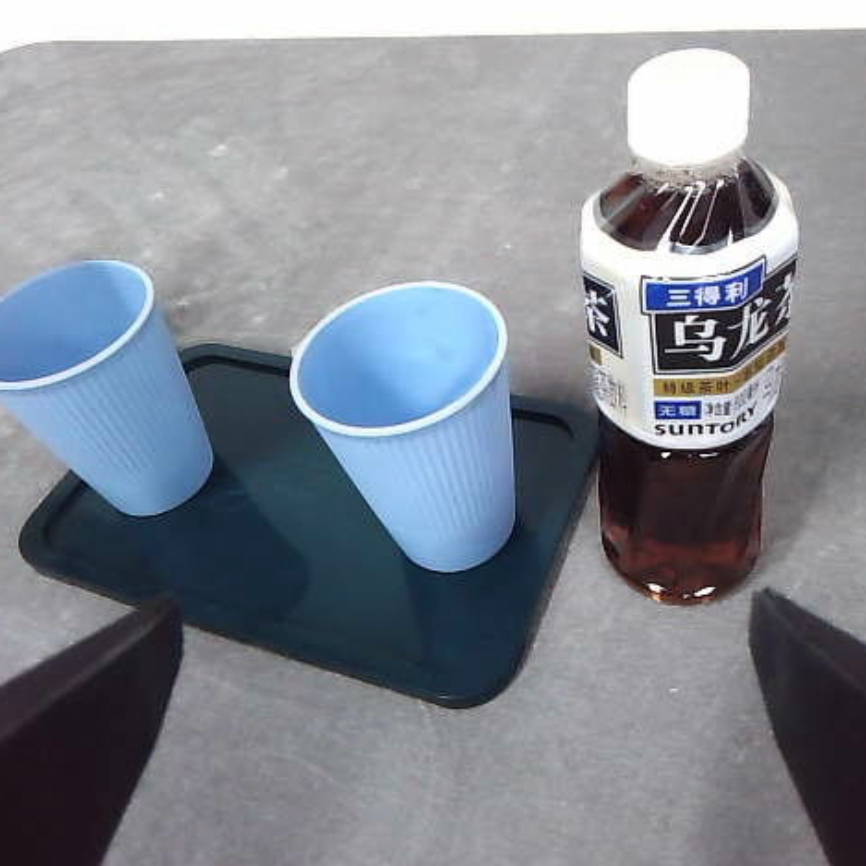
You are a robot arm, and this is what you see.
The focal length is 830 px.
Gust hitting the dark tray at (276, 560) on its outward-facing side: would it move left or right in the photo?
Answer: right
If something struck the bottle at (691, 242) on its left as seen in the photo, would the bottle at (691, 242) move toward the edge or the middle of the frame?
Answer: the edge
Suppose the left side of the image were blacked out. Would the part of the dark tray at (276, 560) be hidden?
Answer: yes
